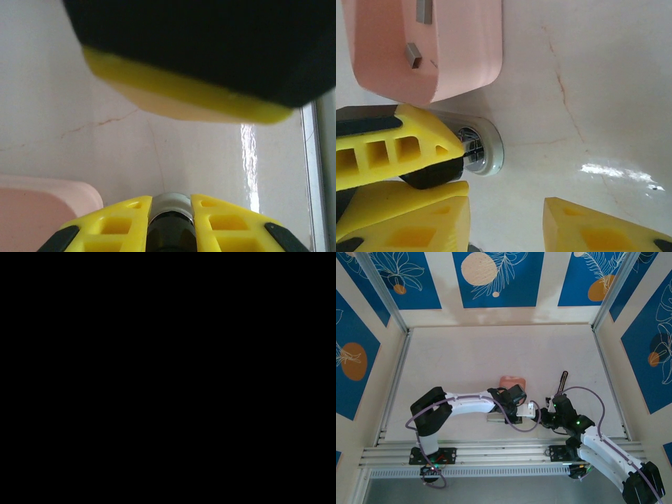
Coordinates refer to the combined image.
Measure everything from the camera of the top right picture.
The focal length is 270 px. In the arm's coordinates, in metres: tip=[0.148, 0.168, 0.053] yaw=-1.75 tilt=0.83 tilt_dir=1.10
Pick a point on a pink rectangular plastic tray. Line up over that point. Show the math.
Pink rectangular plastic tray: at (470, 29)
Where the gripper would land: (578, 169)
Offset right in the image ≈ -0.045 m
Offset up in the image ≈ 0.062 m
Image right, in the arm's axes = (cos(yaw), sin(yaw)) = (cos(-1.75), sin(-1.75)) = (-0.178, -0.984)
Image up, in the arm's axes = (-sin(yaw), cos(yaw)) = (0.984, -0.178)
Move = offset right · image right + offset up · image up = -0.045 · (-0.178, -0.984) + 0.062 · (0.984, -0.178) = (0.069, 0.033) m
New position = tip + move = (0.148, 0.168) + (0.069, 0.033) = (0.217, 0.201) m
Length of the move = √(0.069² + 0.033²) = 0.076 m
Lined up to begin with (within 0.02 m)? 0.076 ≥ 0.02, so no
